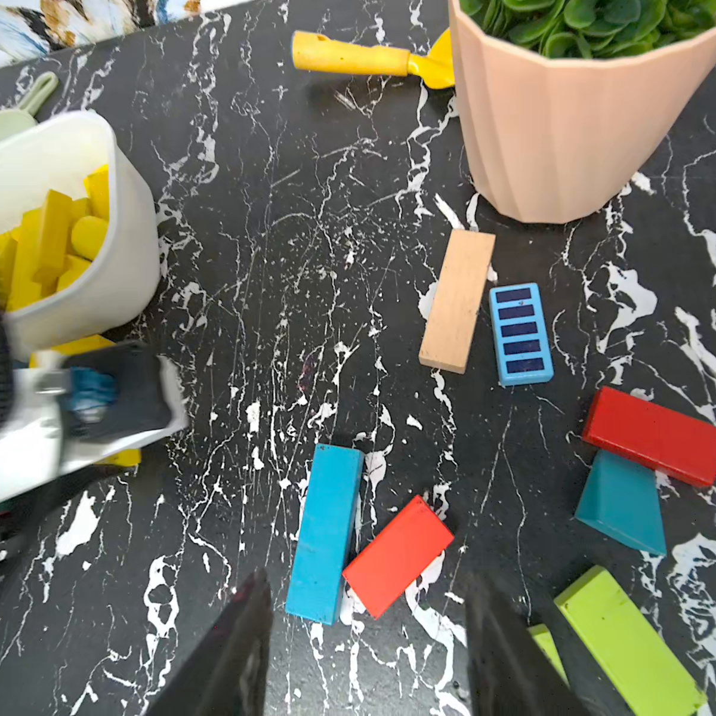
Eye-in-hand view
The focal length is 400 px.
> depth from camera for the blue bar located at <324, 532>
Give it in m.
approximately 0.234 meters
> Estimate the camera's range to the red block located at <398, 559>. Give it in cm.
approximately 22.2 centimeters
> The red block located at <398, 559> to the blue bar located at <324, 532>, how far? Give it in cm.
approximately 4.5 centimeters
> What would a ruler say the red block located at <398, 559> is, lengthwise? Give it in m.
approximately 0.060 meters
